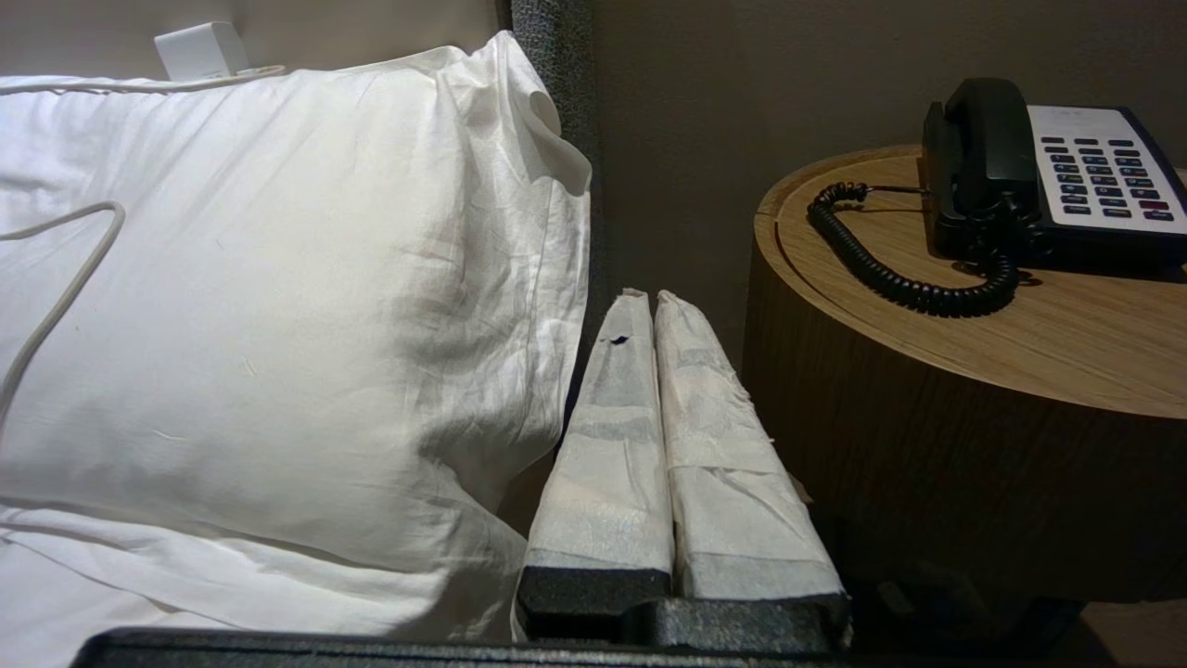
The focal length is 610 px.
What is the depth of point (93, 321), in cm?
28.9
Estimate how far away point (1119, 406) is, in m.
0.299
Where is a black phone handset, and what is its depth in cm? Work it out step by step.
Position in the image: (978, 140)
Edge pixels: (866, 285), (1034, 154)
Span in the image = √((1034 - 866)² + (285 - 154)²) = 213 px
True span ≈ 14.9 cm
Distance = focal length × true span / span in the image = 610 × 14.9 / 213 = 42.7 cm
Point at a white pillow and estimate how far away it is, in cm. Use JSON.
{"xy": [286, 406], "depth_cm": 26.5}
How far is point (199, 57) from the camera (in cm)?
50.8
